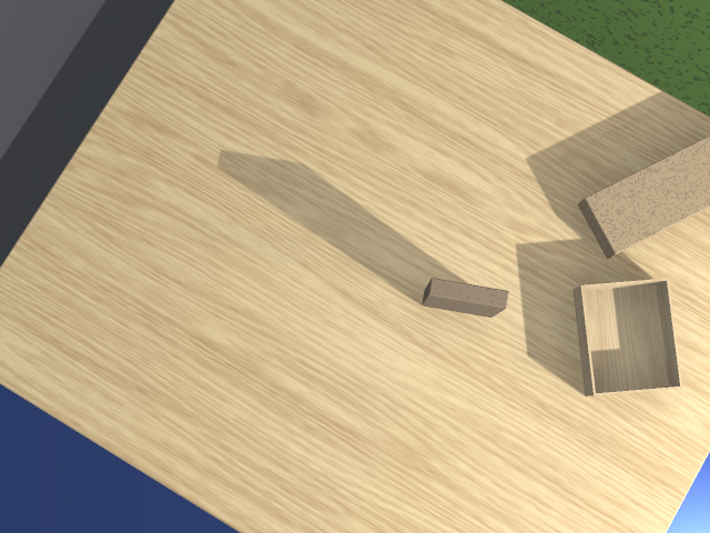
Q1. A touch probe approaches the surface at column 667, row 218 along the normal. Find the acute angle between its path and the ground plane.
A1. Around 90 deg.

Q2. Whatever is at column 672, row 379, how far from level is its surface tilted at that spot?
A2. Around 88 deg.

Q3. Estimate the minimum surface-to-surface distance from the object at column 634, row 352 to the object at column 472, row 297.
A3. Around 8.4 centimeters.

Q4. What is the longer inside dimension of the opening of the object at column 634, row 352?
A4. Around 10.6 centimeters.

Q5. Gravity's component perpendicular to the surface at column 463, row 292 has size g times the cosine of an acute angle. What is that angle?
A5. Around 0 deg.

